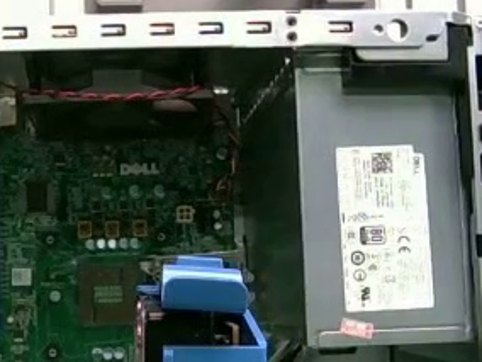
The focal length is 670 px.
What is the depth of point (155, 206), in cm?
45.3
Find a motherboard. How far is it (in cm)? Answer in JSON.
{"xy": [17, 240], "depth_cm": 44.9}
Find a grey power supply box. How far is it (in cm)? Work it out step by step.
Location: (353, 177)
Endpoints: (347, 67), (363, 341)
Span in pixels = sqrt((363 - 347)^2 + (341 - 67)^2) = 274 px
Real span ≈ 12.8 cm
Depth = focal length * real span / span in pixels = 670 * 12.8 / 274 = 31.3 cm
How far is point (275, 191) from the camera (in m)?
0.368
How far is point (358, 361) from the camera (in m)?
0.463
